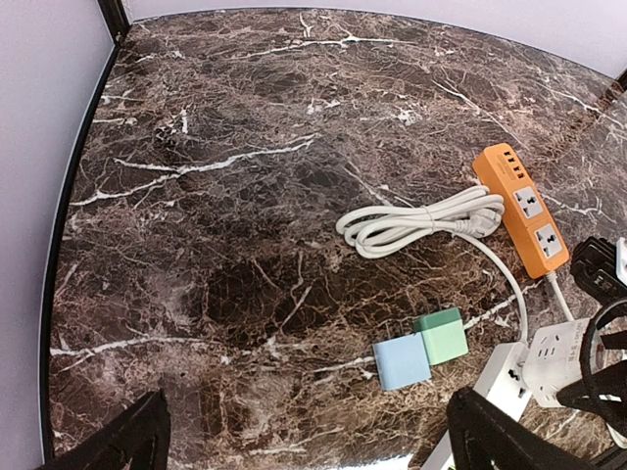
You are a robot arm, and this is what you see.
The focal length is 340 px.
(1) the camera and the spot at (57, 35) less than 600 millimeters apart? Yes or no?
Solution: Yes
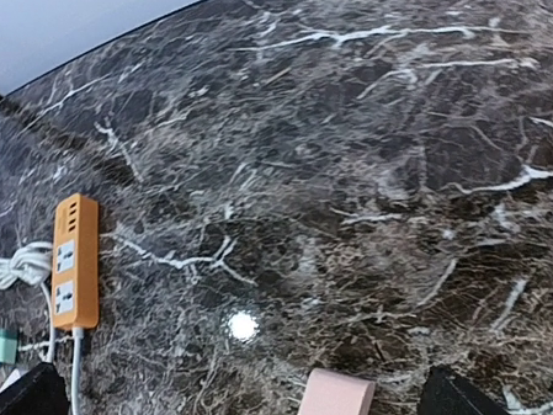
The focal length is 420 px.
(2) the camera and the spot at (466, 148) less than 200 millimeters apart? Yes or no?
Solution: No
